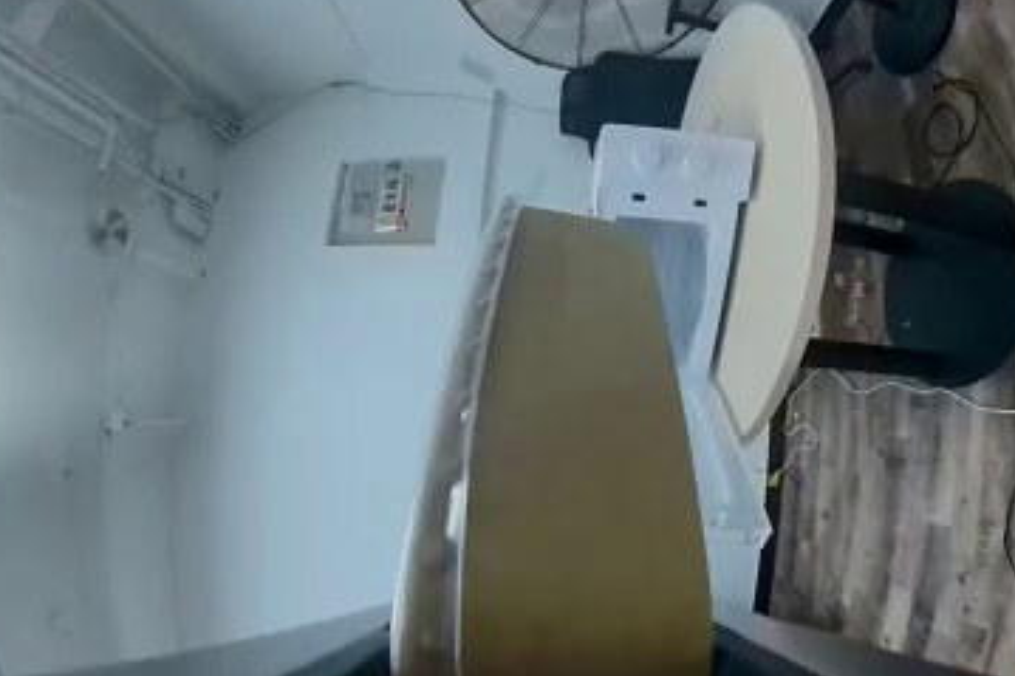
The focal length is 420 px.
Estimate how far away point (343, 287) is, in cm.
179.3
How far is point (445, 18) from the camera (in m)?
1.47
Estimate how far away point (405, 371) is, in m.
1.76
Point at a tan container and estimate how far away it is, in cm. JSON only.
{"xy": [552, 618], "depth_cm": 6.9}
